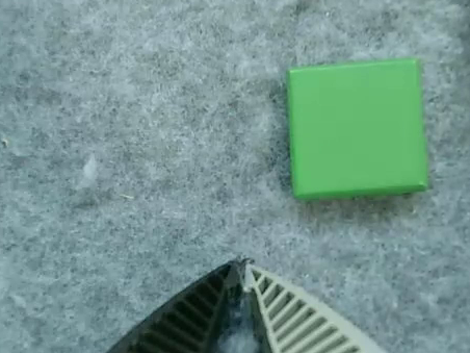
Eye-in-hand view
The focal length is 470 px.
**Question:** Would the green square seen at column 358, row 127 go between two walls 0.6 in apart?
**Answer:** No

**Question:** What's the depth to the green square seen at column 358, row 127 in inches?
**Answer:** Roughly 4.8 in

